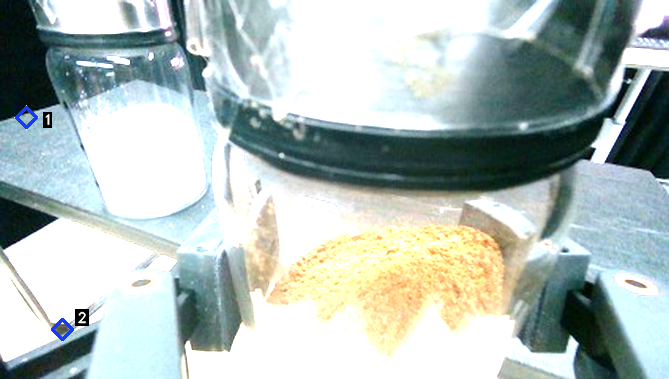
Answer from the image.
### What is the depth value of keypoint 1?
Estimated at 30.9 cm.

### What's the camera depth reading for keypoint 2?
Maybe 34.9 cm.

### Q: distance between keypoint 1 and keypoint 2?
21.2 cm

